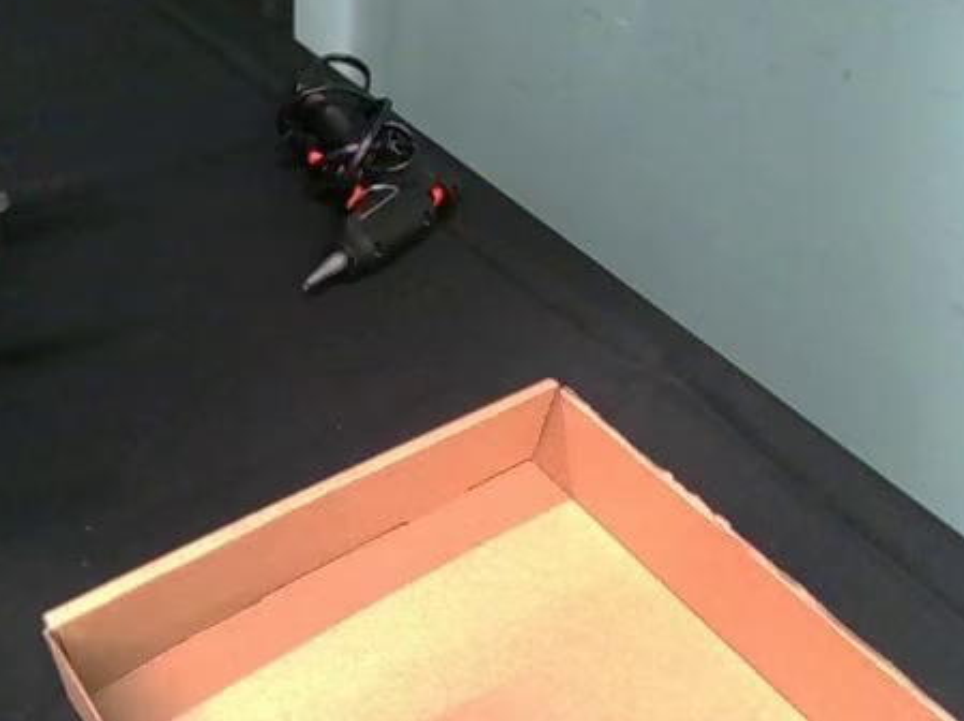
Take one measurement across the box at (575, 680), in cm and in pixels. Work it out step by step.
Actual size ≈ 25.8 cm
Edge pixels: (48, 637), (941, 711)
Size in the image = √((941 − 48)² + (711 − 637)²) = 896 px
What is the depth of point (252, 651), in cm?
27.3
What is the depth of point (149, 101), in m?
0.511
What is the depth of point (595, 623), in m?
0.297
